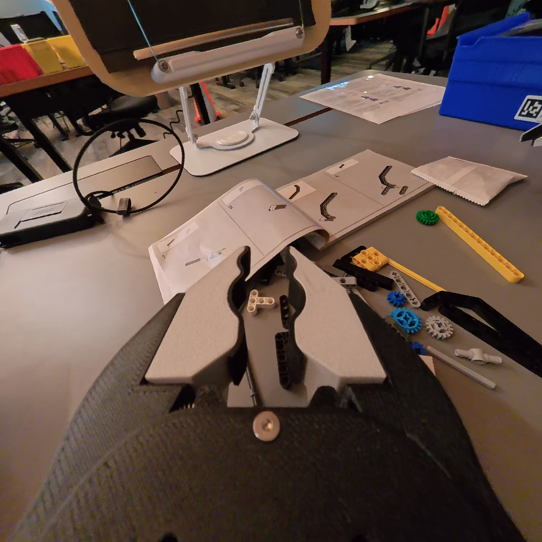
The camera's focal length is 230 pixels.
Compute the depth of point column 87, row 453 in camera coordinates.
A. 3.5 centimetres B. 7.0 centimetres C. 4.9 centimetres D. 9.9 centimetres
C
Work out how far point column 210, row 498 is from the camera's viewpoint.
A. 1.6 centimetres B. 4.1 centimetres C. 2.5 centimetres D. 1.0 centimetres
B
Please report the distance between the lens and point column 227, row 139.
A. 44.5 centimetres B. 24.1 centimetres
A
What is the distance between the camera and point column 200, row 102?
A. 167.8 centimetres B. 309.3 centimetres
A
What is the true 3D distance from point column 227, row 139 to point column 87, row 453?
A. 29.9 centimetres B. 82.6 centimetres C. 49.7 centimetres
C
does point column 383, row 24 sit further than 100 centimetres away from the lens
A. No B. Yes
B
